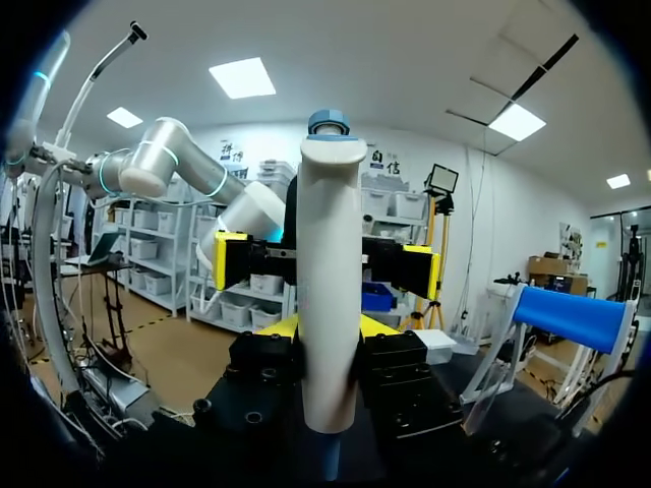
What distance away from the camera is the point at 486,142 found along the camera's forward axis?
211.1 centimetres

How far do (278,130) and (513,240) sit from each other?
3.600 meters

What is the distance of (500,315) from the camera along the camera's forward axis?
2.036 m

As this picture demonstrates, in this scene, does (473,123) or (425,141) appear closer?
(473,123)

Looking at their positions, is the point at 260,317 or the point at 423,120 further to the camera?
the point at 423,120

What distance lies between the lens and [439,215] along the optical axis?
2280mm

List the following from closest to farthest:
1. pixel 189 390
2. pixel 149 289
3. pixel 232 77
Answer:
pixel 189 390 → pixel 232 77 → pixel 149 289

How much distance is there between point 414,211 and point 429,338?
57.98 inches

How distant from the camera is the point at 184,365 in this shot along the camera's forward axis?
3.786 feet

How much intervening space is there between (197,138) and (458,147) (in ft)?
12.452

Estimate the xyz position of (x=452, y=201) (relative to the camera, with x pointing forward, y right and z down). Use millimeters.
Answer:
(1780, 1157, -335)

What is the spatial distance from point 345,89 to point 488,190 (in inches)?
88.37

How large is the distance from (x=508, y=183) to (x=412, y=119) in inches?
69.22

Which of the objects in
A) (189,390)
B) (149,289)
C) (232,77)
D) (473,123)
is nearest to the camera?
(189,390)

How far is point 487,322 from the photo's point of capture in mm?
2120

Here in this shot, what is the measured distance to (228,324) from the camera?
6.199ft

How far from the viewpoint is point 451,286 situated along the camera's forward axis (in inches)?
88.50

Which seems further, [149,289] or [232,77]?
[149,289]

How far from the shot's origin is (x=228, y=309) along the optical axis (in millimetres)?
1897

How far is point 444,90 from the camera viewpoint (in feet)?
4.951

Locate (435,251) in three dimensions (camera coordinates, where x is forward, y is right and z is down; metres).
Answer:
(2.263, 1.223, 0.166)

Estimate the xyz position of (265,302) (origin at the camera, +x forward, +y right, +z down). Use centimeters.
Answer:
(219.7, -69.6, 71.2)

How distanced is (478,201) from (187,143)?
2986 mm
